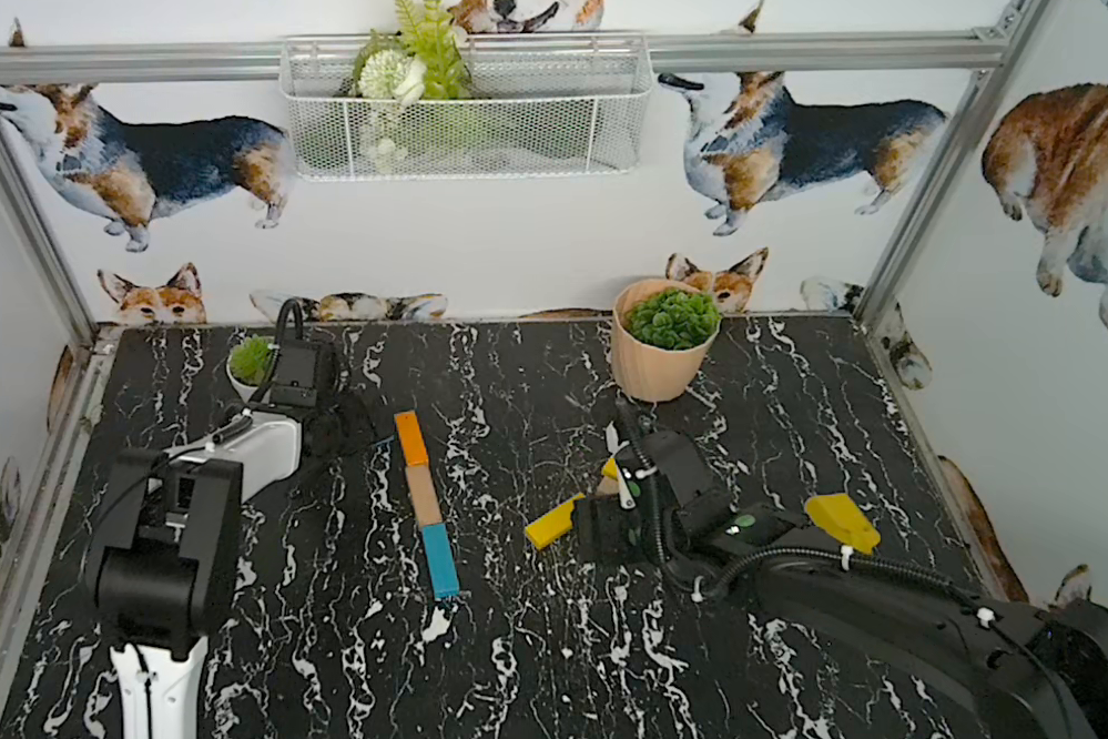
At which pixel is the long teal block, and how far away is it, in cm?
(447, 584), 95.5 cm
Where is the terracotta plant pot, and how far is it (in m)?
(663, 332), 1.076 m
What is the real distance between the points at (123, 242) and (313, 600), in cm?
57.4
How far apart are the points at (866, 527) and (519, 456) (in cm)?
42.5
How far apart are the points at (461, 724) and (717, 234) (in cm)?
74.8
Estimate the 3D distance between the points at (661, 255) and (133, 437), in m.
0.779
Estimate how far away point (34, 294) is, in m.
1.163
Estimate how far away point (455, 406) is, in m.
1.141
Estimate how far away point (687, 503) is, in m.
0.689
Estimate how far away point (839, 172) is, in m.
1.101
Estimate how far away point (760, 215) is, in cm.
115.1
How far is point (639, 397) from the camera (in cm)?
113.9
